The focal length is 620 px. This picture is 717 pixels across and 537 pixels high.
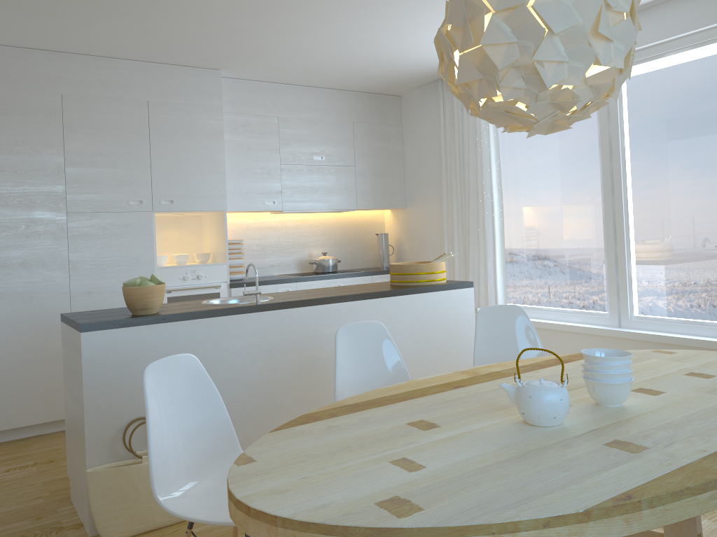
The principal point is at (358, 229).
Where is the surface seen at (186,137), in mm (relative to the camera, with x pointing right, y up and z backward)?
(-1359, 729, -4900)

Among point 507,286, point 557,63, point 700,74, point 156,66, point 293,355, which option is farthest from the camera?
point 507,286

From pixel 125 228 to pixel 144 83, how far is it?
1123 millimetres

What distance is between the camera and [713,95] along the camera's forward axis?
3856 mm

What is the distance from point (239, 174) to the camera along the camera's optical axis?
5.35 meters

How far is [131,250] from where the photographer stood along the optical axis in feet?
15.2

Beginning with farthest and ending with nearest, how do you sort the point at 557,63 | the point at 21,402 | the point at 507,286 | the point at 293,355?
the point at 507,286 → the point at 21,402 → the point at 293,355 → the point at 557,63

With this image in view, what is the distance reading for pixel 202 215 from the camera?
5507 mm

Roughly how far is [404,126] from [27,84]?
342 cm

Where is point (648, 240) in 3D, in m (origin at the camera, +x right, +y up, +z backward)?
(1.99, -0.07, -4.25)

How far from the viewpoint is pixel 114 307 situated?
4.56 meters

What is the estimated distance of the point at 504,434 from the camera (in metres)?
1.67

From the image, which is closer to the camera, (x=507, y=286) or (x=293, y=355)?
(x=293, y=355)

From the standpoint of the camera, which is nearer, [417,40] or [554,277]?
[417,40]

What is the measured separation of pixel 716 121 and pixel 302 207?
332cm

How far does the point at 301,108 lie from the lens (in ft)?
18.7

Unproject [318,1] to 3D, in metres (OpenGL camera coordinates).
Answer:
(-0.24, 1.37, -3.72)

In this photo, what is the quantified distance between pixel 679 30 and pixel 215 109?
3.40 metres

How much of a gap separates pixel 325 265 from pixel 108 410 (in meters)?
3.24

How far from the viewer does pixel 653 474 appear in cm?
136

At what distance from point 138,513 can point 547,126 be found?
7.75ft

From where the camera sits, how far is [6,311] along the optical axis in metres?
4.18

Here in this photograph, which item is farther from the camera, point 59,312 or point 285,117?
point 285,117
